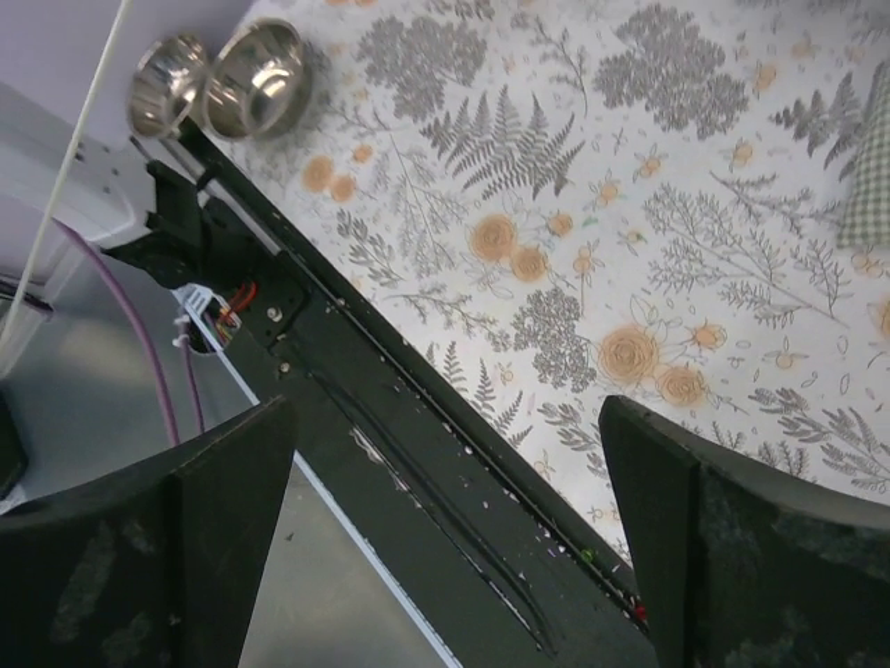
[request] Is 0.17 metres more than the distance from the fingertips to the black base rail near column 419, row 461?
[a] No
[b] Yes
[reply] a
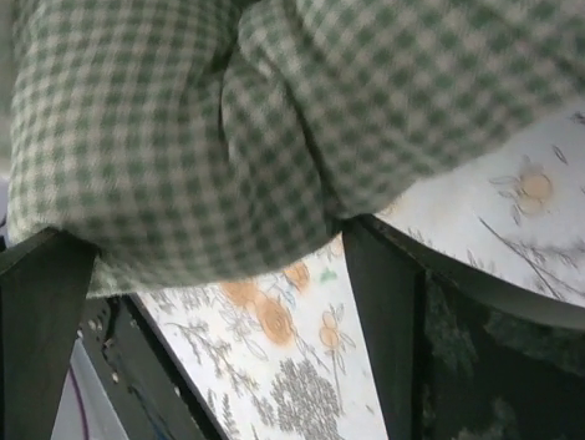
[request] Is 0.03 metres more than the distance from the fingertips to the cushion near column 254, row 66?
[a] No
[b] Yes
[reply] a
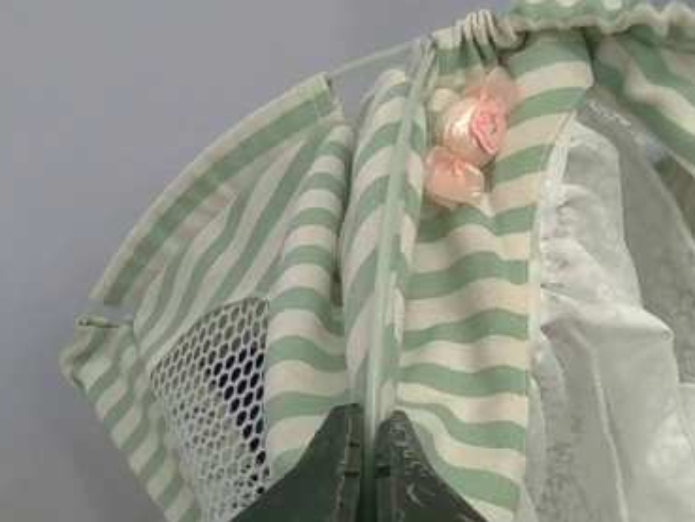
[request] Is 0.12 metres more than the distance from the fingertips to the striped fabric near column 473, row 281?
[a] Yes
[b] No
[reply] a
